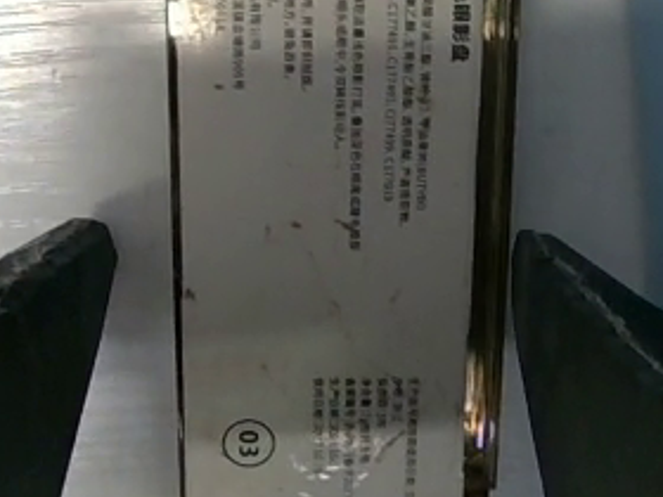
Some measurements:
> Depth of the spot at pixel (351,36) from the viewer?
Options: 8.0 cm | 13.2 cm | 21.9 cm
13.2 cm
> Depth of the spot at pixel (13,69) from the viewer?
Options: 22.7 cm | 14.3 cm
14.3 cm
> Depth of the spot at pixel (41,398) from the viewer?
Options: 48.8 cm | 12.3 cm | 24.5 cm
12.3 cm
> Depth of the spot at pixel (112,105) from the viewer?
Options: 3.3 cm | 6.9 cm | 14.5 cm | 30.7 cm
14.5 cm
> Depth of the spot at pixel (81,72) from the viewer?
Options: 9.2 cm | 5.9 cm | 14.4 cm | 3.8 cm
14.4 cm
